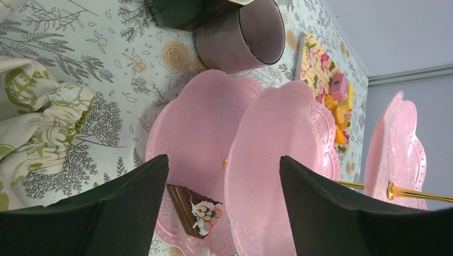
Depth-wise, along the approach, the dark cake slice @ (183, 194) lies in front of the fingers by 0.025 meters.
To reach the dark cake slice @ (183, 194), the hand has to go left.
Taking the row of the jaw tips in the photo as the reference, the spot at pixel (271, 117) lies above it.
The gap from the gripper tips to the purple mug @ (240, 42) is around 0.153 meters.
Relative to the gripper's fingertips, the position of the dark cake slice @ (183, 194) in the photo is lower.
